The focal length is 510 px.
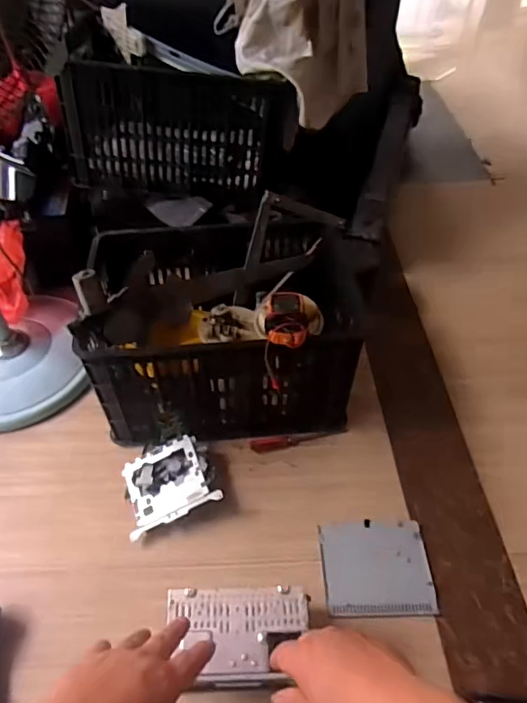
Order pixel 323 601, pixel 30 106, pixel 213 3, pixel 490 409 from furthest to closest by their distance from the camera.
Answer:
pixel 30 106 > pixel 490 409 > pixel 213 3 > pixel 323 601

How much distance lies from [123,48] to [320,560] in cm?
123.6

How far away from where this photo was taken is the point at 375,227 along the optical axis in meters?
1.341

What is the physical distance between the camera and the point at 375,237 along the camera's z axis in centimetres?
132.1

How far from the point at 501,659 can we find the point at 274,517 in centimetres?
40.2

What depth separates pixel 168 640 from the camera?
1.441 feet

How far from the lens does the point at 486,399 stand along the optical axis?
131.2 centimetres

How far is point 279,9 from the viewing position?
1.080 metres

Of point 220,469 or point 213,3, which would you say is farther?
point 213,3

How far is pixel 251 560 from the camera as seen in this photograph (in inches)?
34.18

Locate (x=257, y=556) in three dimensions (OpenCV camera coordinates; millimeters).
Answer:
(-10, 352, 874)

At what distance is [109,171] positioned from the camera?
1218 mm

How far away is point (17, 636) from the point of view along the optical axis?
0.785 m

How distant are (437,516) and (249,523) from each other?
1.103 feet

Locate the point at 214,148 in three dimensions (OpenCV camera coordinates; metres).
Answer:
(-0.111, -0.460, 1.164)

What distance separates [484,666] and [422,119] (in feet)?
5.795

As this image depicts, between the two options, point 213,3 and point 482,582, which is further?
point 213,3

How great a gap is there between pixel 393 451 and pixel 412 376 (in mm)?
197

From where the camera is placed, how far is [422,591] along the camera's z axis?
2.789 ft

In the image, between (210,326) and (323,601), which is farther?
(210,326)

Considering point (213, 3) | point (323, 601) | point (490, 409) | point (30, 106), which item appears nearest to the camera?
point (323, 601)

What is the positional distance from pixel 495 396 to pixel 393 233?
53.4 centimetres

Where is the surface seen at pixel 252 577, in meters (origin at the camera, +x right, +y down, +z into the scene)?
(-0.019, 0.375, 0.845)
